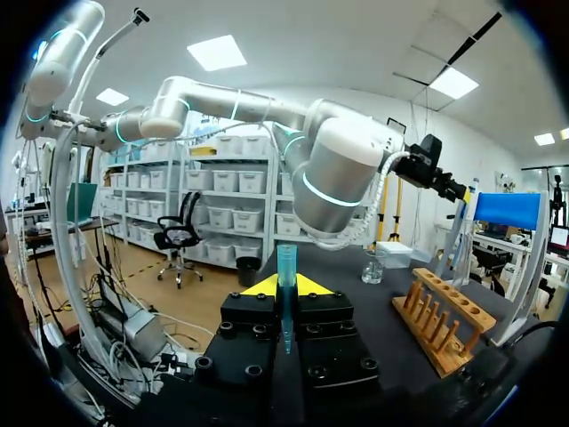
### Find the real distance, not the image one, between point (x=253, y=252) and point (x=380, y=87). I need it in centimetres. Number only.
281

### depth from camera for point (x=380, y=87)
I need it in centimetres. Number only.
206

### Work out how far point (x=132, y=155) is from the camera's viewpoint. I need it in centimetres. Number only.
233

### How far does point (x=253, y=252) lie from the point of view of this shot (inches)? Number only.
81

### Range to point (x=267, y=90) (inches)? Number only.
95

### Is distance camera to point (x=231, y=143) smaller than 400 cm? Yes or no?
Yes.

